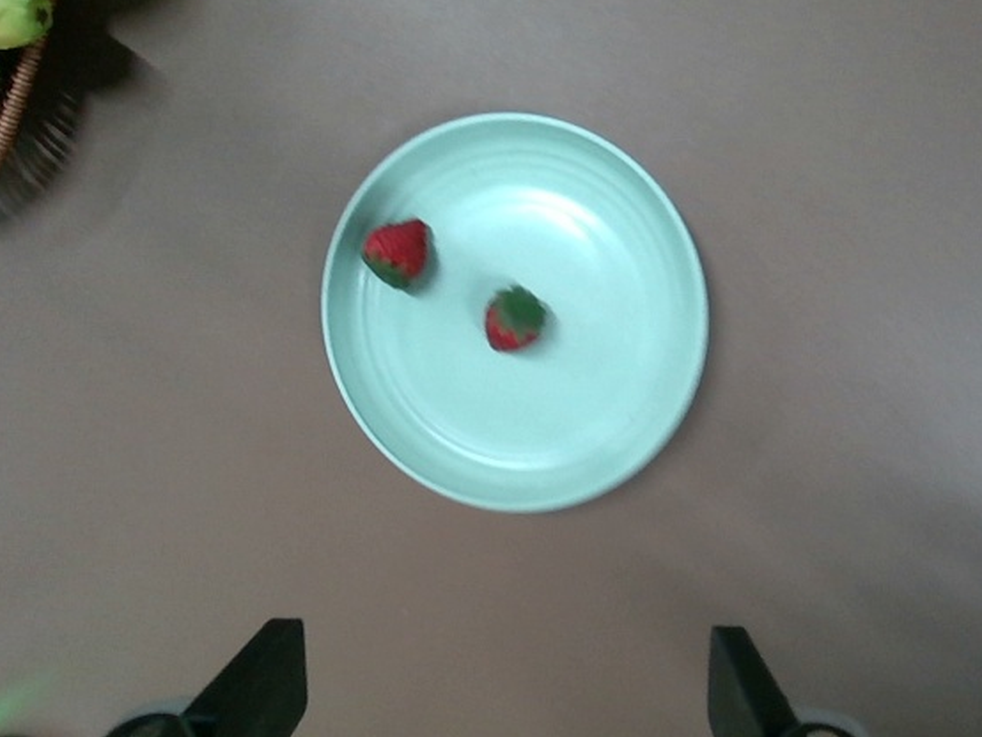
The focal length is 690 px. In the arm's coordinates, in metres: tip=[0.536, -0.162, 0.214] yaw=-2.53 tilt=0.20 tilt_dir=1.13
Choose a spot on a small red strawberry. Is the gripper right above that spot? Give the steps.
Small red strawberry: at (516, 316)
Going straight down, the gripper lands at: (600, 449)
Error right in the image ≈ -0.039 m
Error up in the image ≈ 0.071 m
Image right, in the arm's axes = (cos(yaw), sin(yaw)) = (cos(-2.53), sin(-2.53)) = (-0.819, -0.574)
Image up, in the arm's axes = (-sin(yaw), cos(yaw)) = (0.574, -0.819)
Move = error right × image right + error up × image up = -0.039 × (-0.819, -0.574) + 0.071 × (0.574, -0.819) = (0.073, -0.036) m
Target = tip + move = (0.536, -0.162) + (0.073, -0.036) = (0.609, -0.198) m
Length of the move = √(0.073² + (-0.036)²) = 0.081 m
Lined up (within 0.02 m)? 0.081 ≥ 0.02, so no
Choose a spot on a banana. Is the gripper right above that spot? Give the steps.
Banana: at (16, 15)
Going straight down, the gripper lands at: (600, 449)
Error right in the image ≈ -0.272 m
Error up in the image ≈ 0.219 m
Image right, in the arm's axes = (cos(yaw), sin(yaw)) = (cos(-2.53), sin(-2.53)) = (-0.819, -0.574)
Image up, in the arm's axes = (-sin(yaw), cos(yaw)) = (0.574, -0.819)
Move = error right × image right + error up × image up = -0.272 × (-0.819, -0.574) + 0.219 × (0.574, -0.819) = (0.348, -0.023) m
Target = tip + move = (0.536, -0.162) + (0.348, -0.023) = (0.884, -0.185) m
Length of the move = √(0.348² + (-0.023)²) = 0.349 m
Lined up (within 0.02 m)? 0.349 ≥ 0.02, so no
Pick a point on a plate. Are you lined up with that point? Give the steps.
Plate: at (532, 202)
Going straight down, the gripper lands at: (600, 449)
Error right in the image ≈ -0.034 m
Error up in the image ≈ 0.128 m
Image right, in the arm's axes = (cos(yaw), sin(yaw)) = (cos(-2.53), sin(-2.53)) = (-0.819, -0.574)
Image up, in the arm's axes = (-sin(yaw), cos(yaw)) = (0.574, -0.819)
Move = error right × image right + error up × image up = -0.034 × (-0.819, -0.574) + 0.128 × (0.574, -0.819) = (0.101, -0.085) m
Target = tip + move = (0.536, -0.162) + (0.101, -0.085) = (0.637, -0.247) m
Length of the move = √(0.101² + (-0.085)²) = 0.132 m
Lined up (within 0.02 m)? 0.132 ≥ 0.02, so no
